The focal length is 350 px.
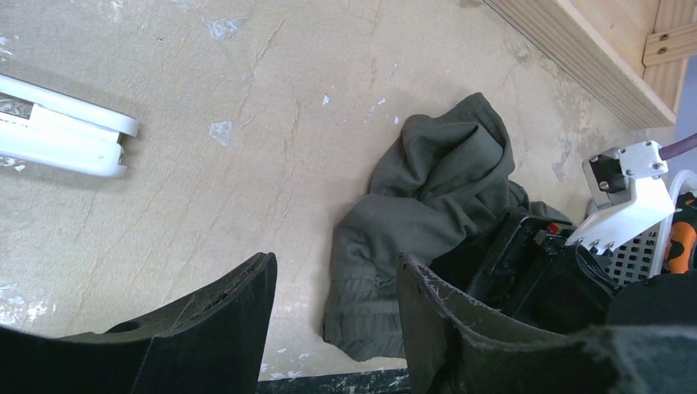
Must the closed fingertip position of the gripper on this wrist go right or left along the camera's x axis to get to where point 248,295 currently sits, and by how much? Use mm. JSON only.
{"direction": "left", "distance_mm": 24}

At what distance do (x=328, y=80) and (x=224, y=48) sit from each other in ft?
0.261

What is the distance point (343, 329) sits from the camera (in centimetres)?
28.4

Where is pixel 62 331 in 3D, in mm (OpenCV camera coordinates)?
(-172, 77, 206)

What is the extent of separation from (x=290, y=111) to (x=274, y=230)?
0.298 ft

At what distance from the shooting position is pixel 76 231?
0.206 m

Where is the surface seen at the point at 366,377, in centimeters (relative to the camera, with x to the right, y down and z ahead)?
(1.1, 16.4, 32.4)

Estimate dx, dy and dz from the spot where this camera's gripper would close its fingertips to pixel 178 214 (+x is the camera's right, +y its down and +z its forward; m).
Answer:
(-0.108, -0.016, 0.085)

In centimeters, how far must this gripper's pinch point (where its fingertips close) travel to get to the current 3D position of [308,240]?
13.8

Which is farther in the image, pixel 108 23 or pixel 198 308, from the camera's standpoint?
pixel 108 23

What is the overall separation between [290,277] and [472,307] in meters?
0.210

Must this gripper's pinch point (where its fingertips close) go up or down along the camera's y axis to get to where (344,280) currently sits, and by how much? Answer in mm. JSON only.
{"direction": "down", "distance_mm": 39}

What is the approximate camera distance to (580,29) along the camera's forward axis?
0.364 meters

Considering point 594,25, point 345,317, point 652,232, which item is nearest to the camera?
point 345,317

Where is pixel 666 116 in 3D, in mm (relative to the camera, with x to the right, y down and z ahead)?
(440, -119, 492)

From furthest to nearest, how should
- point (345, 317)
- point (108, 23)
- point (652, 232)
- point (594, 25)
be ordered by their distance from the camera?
1. point (594, 25)
2. point (652, 232)
3. point (345, 317)
4. point (108, 23)

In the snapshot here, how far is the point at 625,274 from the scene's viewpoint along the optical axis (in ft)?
1.365

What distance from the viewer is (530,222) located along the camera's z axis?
0.764 ft

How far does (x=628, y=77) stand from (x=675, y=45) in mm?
176

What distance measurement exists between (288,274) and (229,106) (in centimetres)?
13.2

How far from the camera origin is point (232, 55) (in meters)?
0.241

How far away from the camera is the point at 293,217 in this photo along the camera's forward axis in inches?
10.80

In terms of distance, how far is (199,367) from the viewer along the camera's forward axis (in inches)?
2.91

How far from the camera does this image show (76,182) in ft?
0.668

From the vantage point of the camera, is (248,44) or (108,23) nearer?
(108,23)

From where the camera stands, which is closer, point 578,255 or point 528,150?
point 578,255

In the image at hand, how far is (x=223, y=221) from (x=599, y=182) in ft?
0.832
